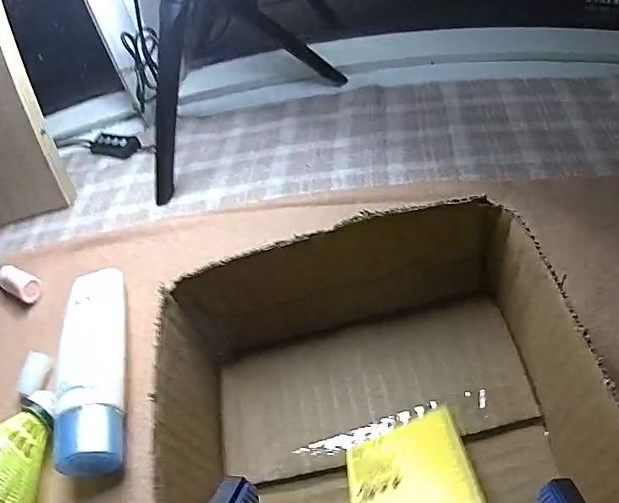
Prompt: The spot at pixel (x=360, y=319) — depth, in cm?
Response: Roughly 28cm.

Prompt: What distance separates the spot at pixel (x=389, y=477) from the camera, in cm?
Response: Roughly 19cm.

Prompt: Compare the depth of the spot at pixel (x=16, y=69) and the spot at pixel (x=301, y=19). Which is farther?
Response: The spot at pixel (x=301, y=19).

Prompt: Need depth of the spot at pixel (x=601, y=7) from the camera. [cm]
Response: Roughly 41cm.

